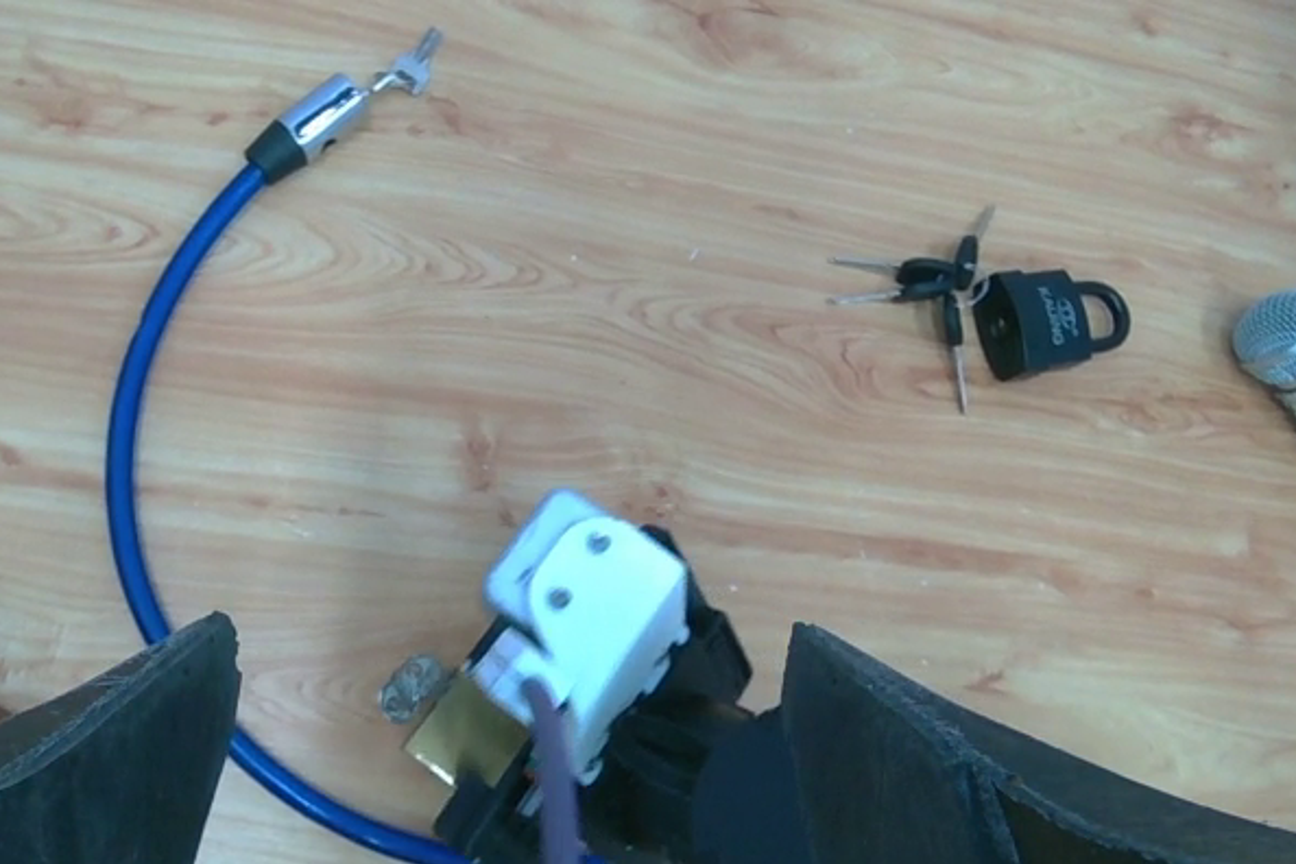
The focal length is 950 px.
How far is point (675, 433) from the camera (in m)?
0.471
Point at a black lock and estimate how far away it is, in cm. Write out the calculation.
Pixel: (1028, 310)
Edge pixels: (1040, 273), (1063, 364)
Span in the image = sqrt((1063 - 1040)^2 + (364 - 273)^2) = 94 px
Physical span ≈ 5.0 cm
Depth = focal length * physical span / span in the image = 950 * 5.0 / 94 = 50.5 cm
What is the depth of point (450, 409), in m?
0.453
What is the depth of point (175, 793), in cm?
12.3
